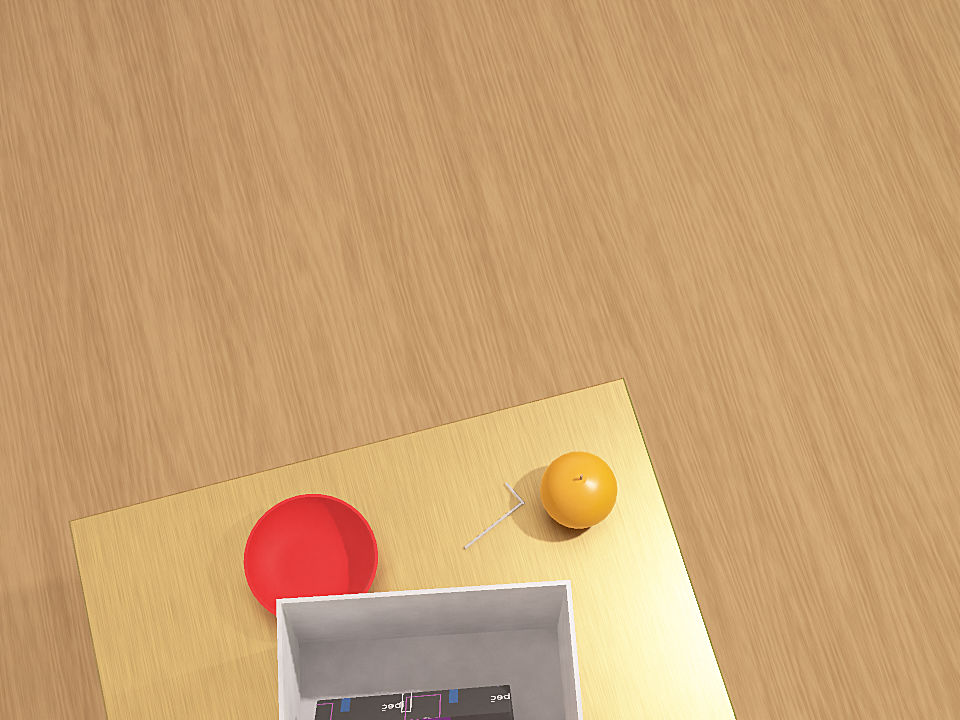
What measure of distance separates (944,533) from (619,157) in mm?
830

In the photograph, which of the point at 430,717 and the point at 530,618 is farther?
the point at 530,618

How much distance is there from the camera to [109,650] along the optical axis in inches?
64.02

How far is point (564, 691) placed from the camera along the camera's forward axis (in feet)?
5.206

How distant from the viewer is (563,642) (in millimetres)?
1559

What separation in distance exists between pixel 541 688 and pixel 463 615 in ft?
0.392

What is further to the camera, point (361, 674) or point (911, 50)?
point (911, 50)

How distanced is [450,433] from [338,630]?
245 mm

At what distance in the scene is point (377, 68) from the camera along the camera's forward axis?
9.658 feet

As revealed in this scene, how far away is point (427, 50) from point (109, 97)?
56.2 cm

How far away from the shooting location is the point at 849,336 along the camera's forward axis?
275.6cm

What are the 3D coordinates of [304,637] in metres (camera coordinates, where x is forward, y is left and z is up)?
(1.599, 0.168, -0.265)

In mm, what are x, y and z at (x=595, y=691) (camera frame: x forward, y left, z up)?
(1613, -111, -320)

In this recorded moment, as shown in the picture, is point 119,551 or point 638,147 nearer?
point 119,551

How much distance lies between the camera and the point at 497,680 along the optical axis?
1614mm

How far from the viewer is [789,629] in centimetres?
257.2

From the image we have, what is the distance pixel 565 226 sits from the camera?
9.283 feet
